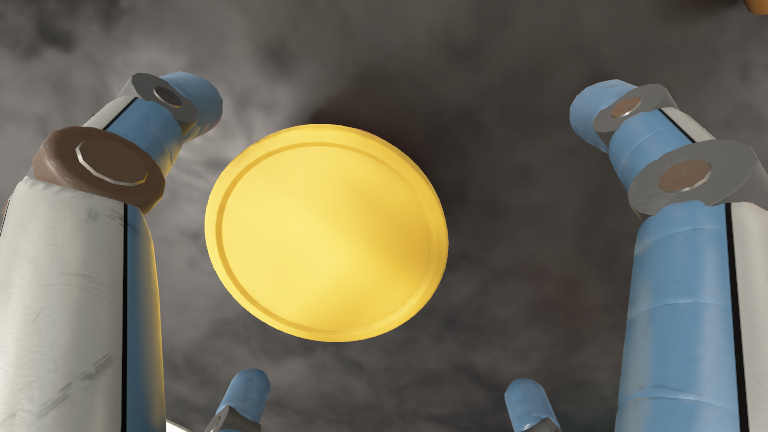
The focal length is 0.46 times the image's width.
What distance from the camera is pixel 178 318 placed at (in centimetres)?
24.7

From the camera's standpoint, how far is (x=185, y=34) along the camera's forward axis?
172 millimetres

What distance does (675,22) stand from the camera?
16.4 centimetres

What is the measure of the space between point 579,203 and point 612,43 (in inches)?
3.17

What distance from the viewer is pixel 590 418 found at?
276 millimetres

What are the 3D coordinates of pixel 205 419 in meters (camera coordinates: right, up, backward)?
(-0.142, -0.162, -0.290)

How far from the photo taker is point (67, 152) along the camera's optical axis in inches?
2.72

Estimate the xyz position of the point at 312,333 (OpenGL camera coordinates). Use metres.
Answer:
(-0.035, -0.057, -0.176)

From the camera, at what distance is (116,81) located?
0.598 ft

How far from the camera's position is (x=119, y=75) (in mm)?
181

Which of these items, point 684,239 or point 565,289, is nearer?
point 684,239

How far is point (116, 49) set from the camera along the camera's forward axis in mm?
176

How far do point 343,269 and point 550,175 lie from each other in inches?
4.80

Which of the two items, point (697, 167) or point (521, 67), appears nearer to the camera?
point (697, 167)

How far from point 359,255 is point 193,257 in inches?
4.99

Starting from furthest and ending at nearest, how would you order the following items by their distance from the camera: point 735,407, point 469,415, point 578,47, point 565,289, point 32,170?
1. point 469,415
2. point 565,289
3. point 578,47
4. point 32,170
5. point 735,407

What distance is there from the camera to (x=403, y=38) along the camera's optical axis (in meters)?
0.170

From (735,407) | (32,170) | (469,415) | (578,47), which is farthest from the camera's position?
(469,415)

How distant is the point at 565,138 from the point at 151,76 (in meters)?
0.181

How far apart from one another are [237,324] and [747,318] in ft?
0.834

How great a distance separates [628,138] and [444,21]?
4.15 inches

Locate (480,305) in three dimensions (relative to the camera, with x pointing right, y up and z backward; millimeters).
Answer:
(62, -58, -234)
